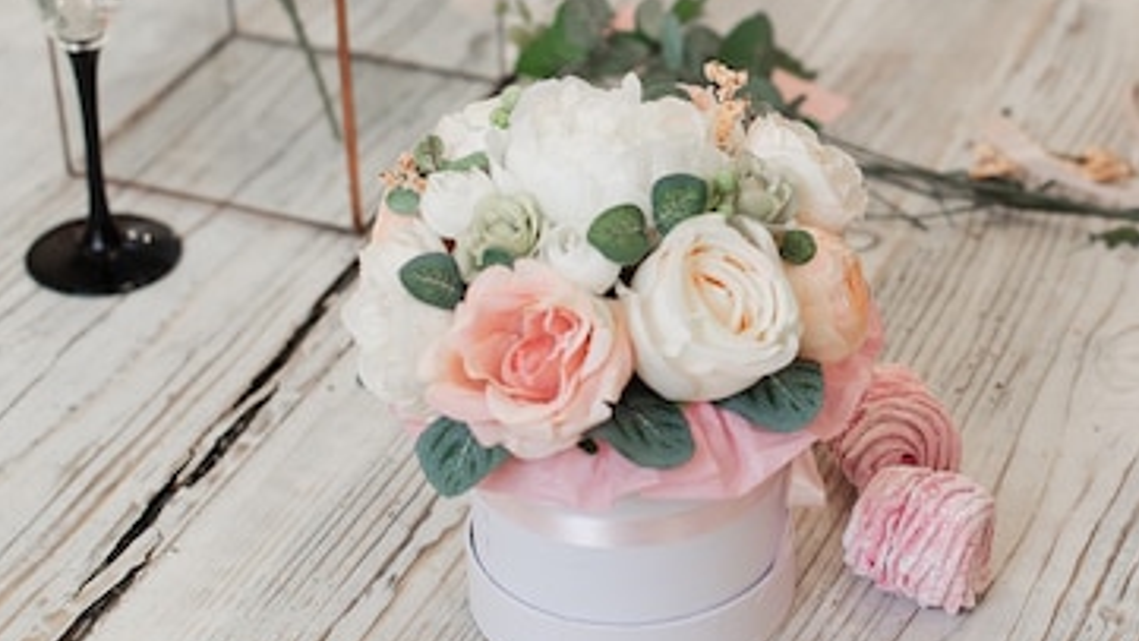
I'd like the distance from the camera to the flower bouquet. In feet, please. Leave out the unit. 4.7
Would the green foliage sprig located at (765, 58) be more than 10 feet from the camera in this shot? True or false? false
Say the depth of the spot at pixel (48, 333). In feet, please. Leave out the unit. 5.5
Is the spot at pixel (45, 304) further back in the scene than the spot at pixel (528, 456)? True or false? true
Estimate the distance that separates the flower bouquet located at (635, 367) and the white gift box located at (632, 585). In feet, please. Leave out the unit. 0.3
Determine whether the white gift box located at (632, 585) is positioned at a distance of less than 2.3 feet from the camera. True or false? false
